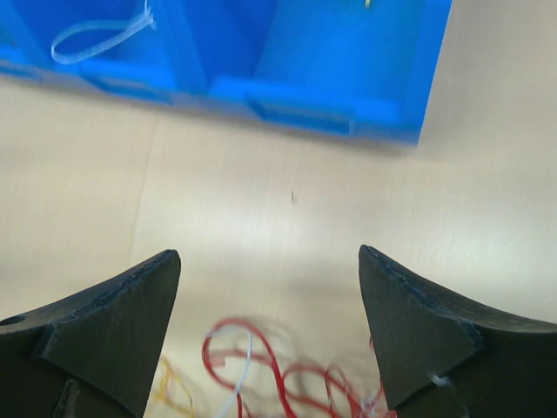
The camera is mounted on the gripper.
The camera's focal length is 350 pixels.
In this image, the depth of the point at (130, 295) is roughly 10 centimetres.
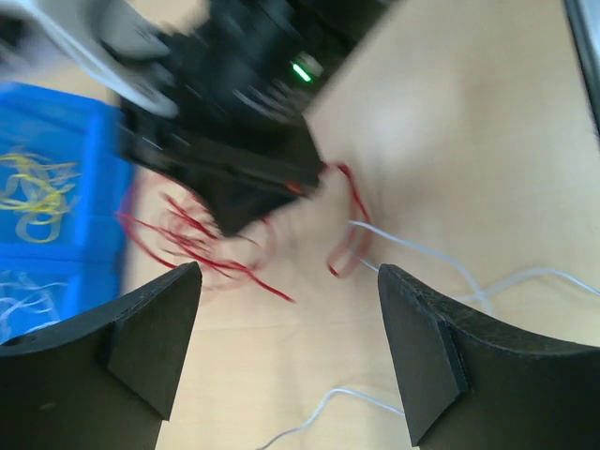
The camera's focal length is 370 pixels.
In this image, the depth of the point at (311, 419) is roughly 26 centimetres.
